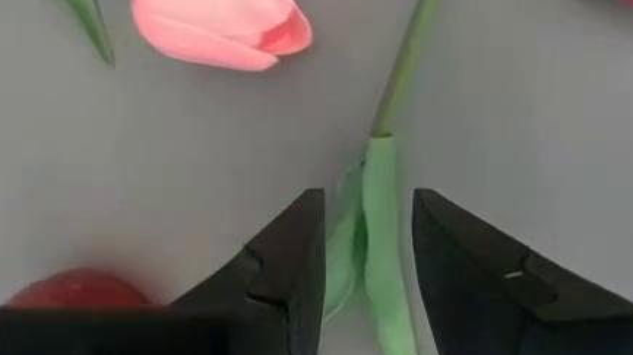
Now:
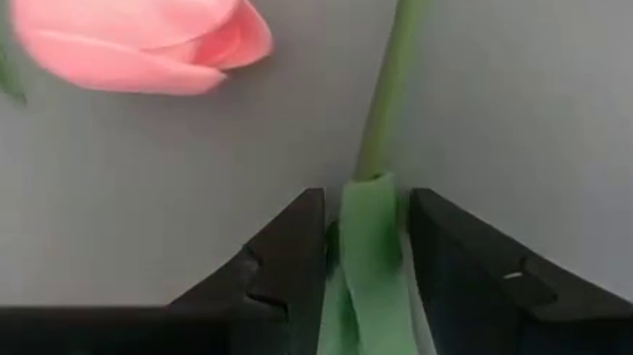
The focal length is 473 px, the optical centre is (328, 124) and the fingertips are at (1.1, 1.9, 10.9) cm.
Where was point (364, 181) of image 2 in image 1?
[379, 137]
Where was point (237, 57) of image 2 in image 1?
[286, 47]
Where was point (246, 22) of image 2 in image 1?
[295, 22]
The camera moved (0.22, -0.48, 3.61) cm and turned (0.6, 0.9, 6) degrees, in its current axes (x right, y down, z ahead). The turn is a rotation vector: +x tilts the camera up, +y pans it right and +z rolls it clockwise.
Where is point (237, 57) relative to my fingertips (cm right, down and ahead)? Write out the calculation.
Match in image 1: (286, 47)
Lens distortion: small
Without the rotation = (286, 47) rotated by (-0.6, -0.9, -6) degrees = (271, 57)
Disparity in x = 271 - 237 = 34 px
Pixels from centre = 271 - 328 = -57 px
Depth = (focal length * move right - pixels from centre * move ahead) / disparity = (473 * 0.22 - (-57) * 3.61) / 34 = (104.06 - (-205.77)) / 34 = 309.83 / 34 = 9.1 cm
Right of the camera = (x - centre x) * depth / focal length = (237 - 328) * 9.1 / 473 = -1.8 cm
Down from the camera = (y - centre y) * depth / focal length = (57 - 124) * 9.1 / 473 = -1.3 cm
Offset = (right, down, depth) - fingertips = (-1.8, -1.3, 9.1) - (1.1, 1.9, 10.9) = (-2.9, -3.2, -1.8) cm
Between the fingers? no
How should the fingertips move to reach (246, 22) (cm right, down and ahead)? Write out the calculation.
Match in image 1: (295, 22)
Lens distortion: small
Without the rotation = (295, 22) rotated by (-0.6, -0.9, -6) degrees = (277, 31)
Disparity in x = 277 - 246 = 31 px
Pixels from centre = 277 - 328 = -51 px
Depth = (focal length * move right - pixels from centre * move ahead) / disparity = (473 * 0.22 - (-51) * 3.61) / 31 = (104.06 - (-184.11)) / 31 = 288.17 / 31 = 9.3 cm
Right of the camera = (x - centre x) * depth / focal length = (246 - 328) * 9.3 / 473 = -1.6 cm
Down from the camera = (y - centre y) * depth / focal length = (22 - 124) * 9.3 / 473 = -2.0 cm
Offset = (right, down, depth) - fingertips = (-1.6, -2.0, 9.3) - (1.1, 1.9, 10.9) = (-2.7, -3.9, -1.6) cm
Between the fingers? no
